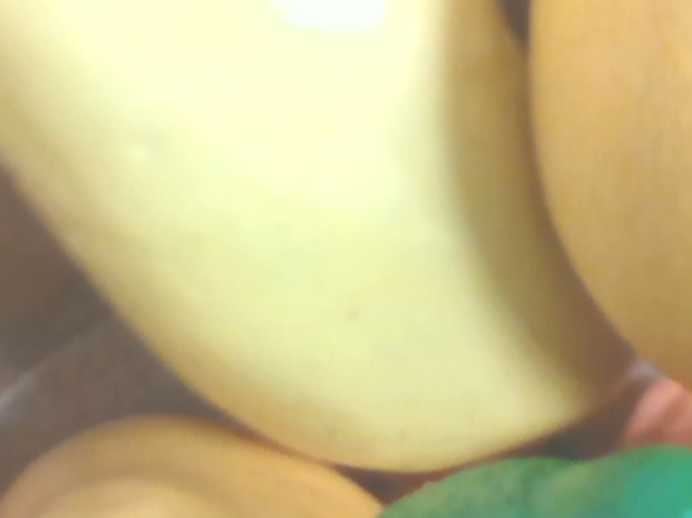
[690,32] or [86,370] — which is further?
[86,370]

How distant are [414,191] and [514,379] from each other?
0.027 m

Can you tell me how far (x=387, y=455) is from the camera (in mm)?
181

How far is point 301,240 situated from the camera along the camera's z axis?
164 millimetres

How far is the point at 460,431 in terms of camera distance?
17.9cm

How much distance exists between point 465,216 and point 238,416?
1.51 inches

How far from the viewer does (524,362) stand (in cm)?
17.6

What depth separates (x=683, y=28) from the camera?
0.150 metres

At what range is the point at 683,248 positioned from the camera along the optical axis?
0.505ft

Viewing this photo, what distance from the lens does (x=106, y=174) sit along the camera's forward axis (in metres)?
0.161

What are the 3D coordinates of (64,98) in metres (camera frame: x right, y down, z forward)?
(-0.030, -0.017, 0.157)

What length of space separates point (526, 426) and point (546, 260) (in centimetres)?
2.1

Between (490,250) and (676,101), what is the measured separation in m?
0.029

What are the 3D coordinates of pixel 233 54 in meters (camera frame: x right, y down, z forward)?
(-0.012, -0.022, 0.157)

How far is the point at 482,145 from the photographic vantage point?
0.168m

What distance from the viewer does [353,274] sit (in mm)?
167

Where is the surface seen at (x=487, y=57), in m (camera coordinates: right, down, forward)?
(0.016, -0.023, 0.169)

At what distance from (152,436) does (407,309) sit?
0.123 ft

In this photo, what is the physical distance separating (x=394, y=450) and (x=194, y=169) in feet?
0.148
